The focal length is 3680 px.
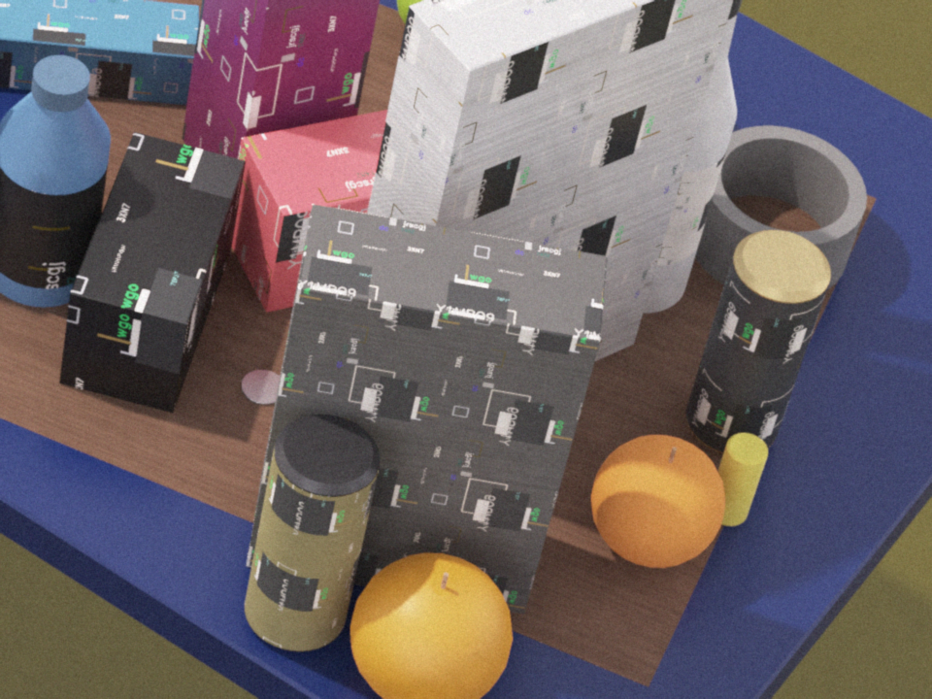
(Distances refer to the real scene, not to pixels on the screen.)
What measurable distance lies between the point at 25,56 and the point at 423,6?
15.30 inches

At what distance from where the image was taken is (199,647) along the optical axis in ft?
6.292

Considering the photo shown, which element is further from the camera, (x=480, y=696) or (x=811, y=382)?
(x=811, y=382)

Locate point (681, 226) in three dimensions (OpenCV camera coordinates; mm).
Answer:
(120, -69, 2060)

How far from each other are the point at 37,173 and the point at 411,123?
0.227m

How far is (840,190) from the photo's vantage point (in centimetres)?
215.0

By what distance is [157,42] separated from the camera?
2.138m

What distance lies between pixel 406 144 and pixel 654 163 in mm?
163

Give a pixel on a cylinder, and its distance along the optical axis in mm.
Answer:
(741, 475), 1977 mm

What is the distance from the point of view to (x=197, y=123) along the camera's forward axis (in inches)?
83.29

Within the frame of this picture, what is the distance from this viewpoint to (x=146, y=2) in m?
2.159

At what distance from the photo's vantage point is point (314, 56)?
2033 mm

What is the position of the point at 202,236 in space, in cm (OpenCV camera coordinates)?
(-14.3, -6.1, 199.1)

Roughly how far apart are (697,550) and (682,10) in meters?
0.292

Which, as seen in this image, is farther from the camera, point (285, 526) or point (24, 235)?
point (24, 235)

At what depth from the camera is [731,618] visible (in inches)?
77.42

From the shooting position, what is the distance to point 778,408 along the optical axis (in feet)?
6.627
